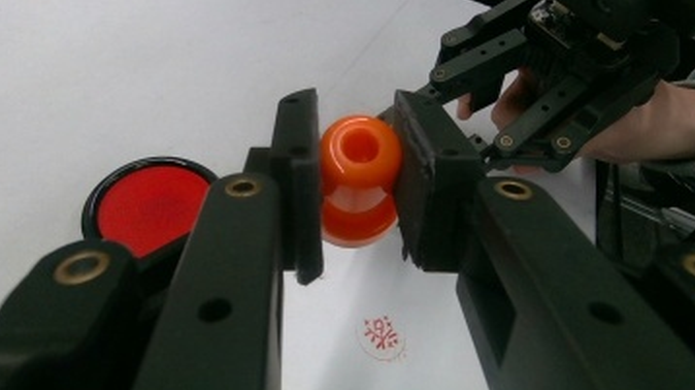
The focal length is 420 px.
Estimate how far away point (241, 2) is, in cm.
37.0
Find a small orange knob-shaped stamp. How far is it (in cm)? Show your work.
Pixel: (362, 154)
Opposite edges: (361, 117), (361, 245)
Size in the image = 245 − 117 = 128 px
Actual size ≈ 3.1 cm
Distance from the camera = focal length × actual size / size in the image = 420 × 3.1 / 128 = 10.2 cm
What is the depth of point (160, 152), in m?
0.24
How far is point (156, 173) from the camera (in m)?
0.22
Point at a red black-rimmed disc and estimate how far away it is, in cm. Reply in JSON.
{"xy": [142, 210], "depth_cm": 20.3}
